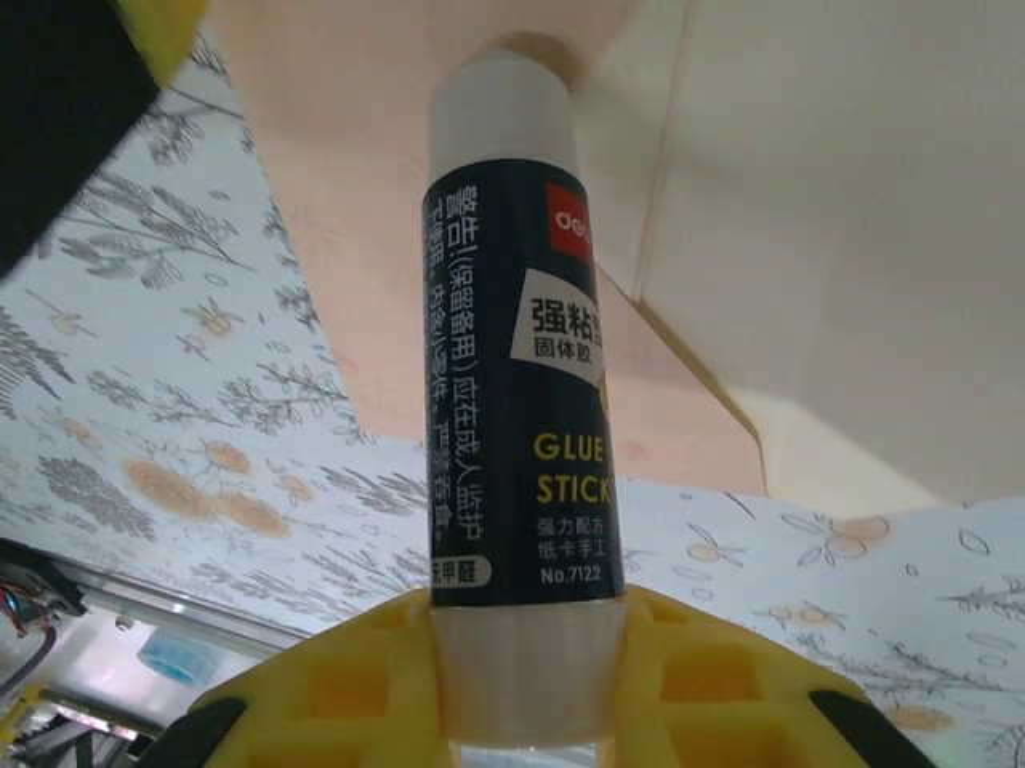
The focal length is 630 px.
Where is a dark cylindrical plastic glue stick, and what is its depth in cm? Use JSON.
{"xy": [521, 320], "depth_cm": 8.1}
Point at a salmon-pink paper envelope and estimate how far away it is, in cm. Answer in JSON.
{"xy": [369, 160], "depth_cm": 12.0}
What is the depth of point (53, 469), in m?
0.28
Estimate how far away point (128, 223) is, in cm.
15.4
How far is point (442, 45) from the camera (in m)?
0.10
